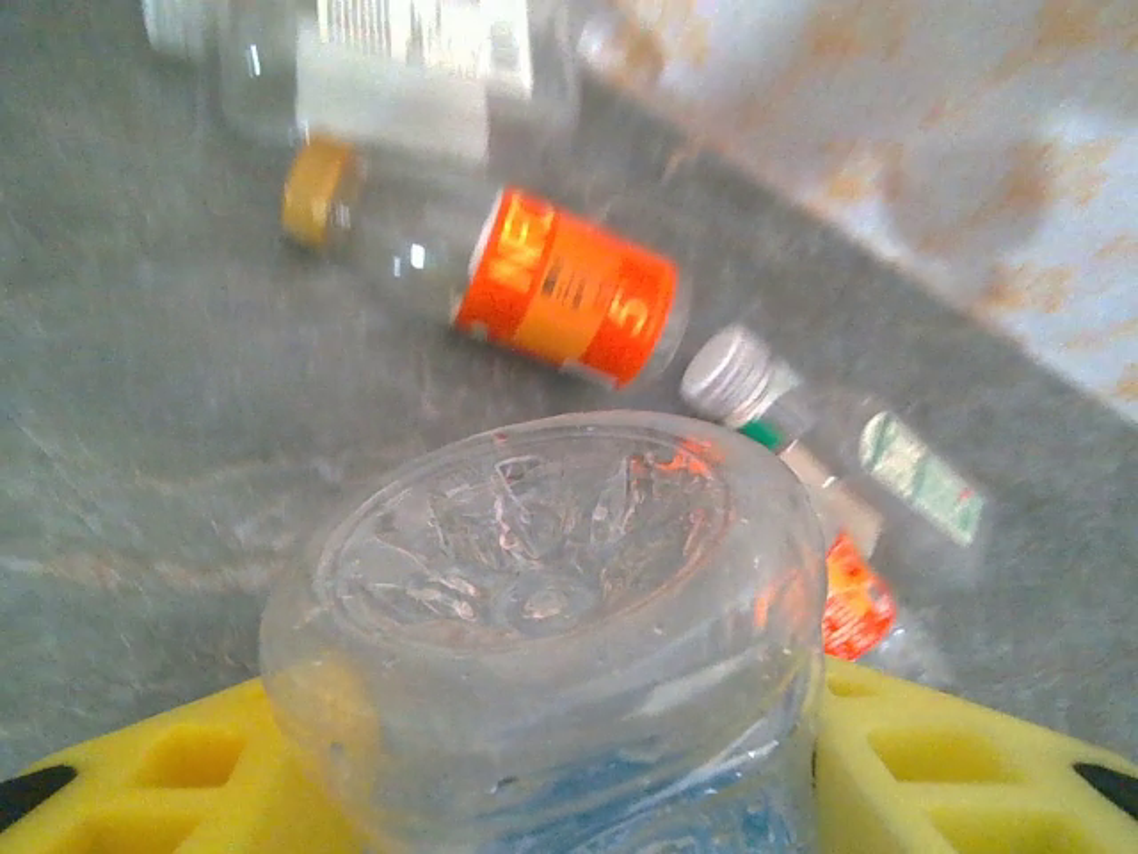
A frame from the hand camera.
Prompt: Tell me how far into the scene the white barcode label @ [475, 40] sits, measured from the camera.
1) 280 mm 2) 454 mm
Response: 1) 280 mm

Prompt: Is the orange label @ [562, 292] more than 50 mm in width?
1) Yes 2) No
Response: 1) Yes

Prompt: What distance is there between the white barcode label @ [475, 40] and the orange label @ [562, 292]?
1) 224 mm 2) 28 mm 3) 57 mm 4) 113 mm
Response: 4) 113 mm

